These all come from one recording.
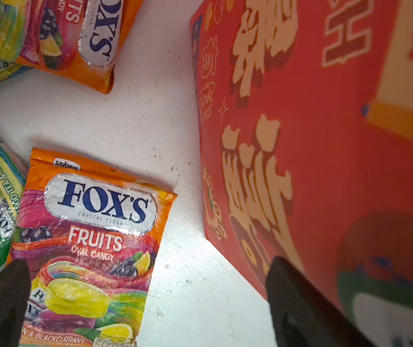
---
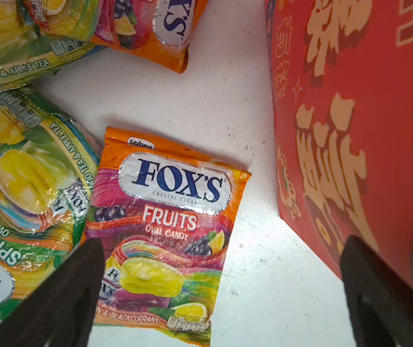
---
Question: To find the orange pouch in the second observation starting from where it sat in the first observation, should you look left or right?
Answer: right

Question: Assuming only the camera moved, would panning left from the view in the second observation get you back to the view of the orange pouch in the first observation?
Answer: no

